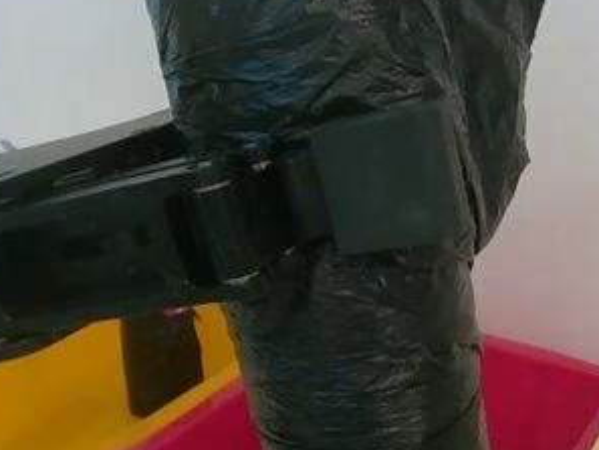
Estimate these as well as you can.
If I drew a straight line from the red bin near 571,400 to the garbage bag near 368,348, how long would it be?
34.0 centimeters
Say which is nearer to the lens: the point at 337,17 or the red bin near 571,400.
the point at 337,17
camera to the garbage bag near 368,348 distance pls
11.9 centimeters
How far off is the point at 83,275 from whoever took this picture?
11.5 centimeters
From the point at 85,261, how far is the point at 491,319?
43.1 centimeters
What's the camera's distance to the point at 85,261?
11.4 centimeters
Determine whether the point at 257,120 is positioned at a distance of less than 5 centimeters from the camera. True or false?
false
